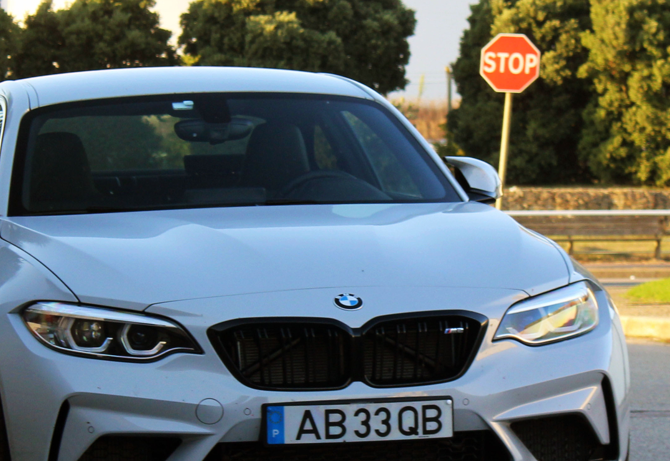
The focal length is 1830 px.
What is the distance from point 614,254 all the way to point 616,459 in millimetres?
29141

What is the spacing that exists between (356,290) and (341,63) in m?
46.6

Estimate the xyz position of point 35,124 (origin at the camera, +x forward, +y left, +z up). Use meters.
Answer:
(7.02, 1.15, 0.41)

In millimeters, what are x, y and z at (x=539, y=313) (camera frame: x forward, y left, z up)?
(5875, -655, -266)

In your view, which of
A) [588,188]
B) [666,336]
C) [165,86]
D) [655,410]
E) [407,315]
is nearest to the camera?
[407,315]

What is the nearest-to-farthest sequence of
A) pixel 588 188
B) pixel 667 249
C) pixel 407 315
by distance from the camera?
pixel 407 315 < pixel 667 249 < pixel 588 188

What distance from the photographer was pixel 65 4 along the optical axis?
62.8 meters

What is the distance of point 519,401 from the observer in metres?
5.74

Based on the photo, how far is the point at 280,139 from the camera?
7.01m

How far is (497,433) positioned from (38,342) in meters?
1.46

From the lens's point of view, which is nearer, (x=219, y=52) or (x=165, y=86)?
(x=165, y=86)

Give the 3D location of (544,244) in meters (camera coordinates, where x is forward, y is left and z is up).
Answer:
(6.30, -0.72, -0.05)

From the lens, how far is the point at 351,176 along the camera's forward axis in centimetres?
693

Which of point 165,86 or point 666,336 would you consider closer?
point 165,86

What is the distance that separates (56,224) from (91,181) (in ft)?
1.54

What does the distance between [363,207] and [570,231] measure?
29.2m

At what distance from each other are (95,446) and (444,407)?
1.08 meters

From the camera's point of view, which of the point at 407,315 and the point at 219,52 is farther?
the point at 219,52

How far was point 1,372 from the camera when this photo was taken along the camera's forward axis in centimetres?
575

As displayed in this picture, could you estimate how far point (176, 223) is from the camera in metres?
6.27

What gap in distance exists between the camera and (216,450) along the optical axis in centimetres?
558

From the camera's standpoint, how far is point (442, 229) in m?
6.24

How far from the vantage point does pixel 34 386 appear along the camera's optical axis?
5.63 m
